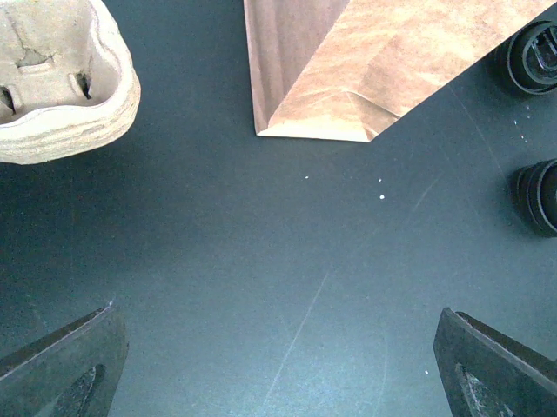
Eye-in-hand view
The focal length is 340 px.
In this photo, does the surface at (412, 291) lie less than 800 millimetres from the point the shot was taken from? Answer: Yes
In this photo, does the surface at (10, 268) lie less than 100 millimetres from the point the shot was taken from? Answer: No
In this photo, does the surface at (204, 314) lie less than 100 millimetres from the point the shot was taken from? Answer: No
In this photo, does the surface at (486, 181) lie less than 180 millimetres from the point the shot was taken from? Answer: No
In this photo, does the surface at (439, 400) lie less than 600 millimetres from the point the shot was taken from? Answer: Yes
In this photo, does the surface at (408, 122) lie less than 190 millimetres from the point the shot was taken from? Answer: No
